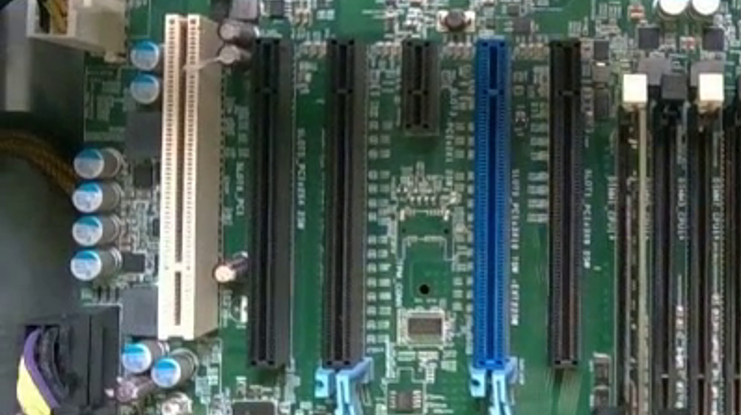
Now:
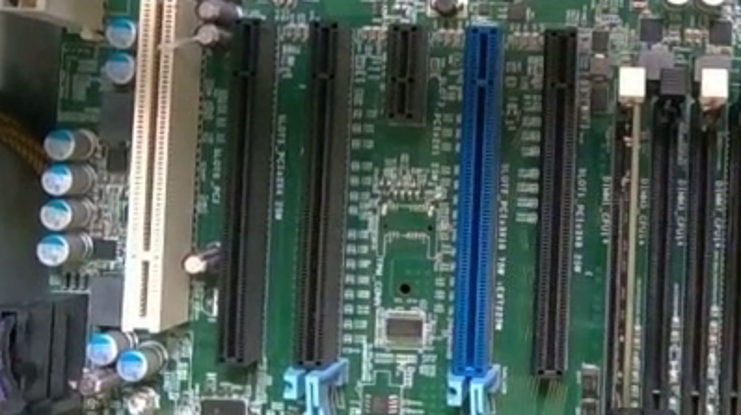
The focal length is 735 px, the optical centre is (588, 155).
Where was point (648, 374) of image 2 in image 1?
[657, 361]
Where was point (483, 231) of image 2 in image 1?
[498, 232]
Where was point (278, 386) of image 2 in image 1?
[307, 386]
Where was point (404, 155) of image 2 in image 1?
[420, 163]
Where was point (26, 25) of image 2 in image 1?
[52, 50]
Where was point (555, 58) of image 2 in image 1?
[561, 67]
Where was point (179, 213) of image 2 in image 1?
[207, 225]
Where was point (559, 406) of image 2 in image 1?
[574, 394]
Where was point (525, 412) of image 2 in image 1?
[543, 401]
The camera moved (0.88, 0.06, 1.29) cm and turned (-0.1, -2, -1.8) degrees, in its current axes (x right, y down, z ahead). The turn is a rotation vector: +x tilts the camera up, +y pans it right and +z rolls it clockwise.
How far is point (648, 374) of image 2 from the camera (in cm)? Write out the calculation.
Match in image 1: (657, 361)
Lens distortion: small
Without the rotation = (657, 361) rotated by (0.1, 2, 1.8) degrees = (676, 363)
Disparity in x = 676 - 648 = 28 px
Pixels from centre = 676 - 588 = 88 px
Depth = (focal length * move right - pixels from centre * move ahead) / disparity = (735 * 0.88 - 88 * 1.29) / 28 = (646.8 - 113.52) / 28 = 533.28 / 28 = 19.0 cm
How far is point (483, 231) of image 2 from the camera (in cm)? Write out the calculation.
Match in image 1: (498, 232)
Lens distortion: small
Without the rotation = (498, 232) rotated by (0.1, 2, 1.8) degrees = (522, 228)
Disparity in x = 522 - 483 = 39 px
Pixels from centre = 522 - 588 = -66 px
Depth = (focal length * move right - pixels from centre * move ahead) / disparity = (735 * 0.88 - (-66) * 1.29) / 39 = (646.8 - (-85.14)) / 39 = 731.94 / 39 = 18.8 cm
